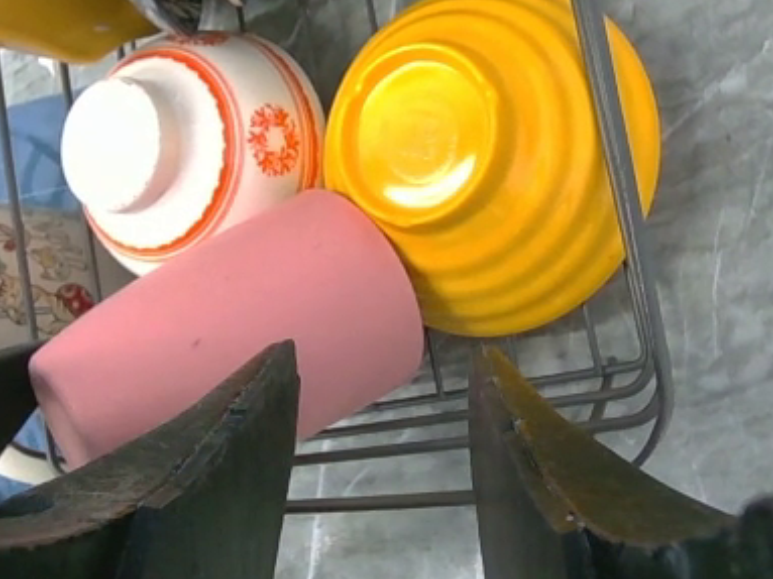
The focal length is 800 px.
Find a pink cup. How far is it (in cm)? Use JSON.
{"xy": [307, 273], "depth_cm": 24.6}
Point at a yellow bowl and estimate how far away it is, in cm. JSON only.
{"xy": [461, 140], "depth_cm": 23.6}
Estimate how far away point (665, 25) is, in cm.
28.0
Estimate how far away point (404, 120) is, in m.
0.25
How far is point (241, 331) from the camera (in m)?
0.23
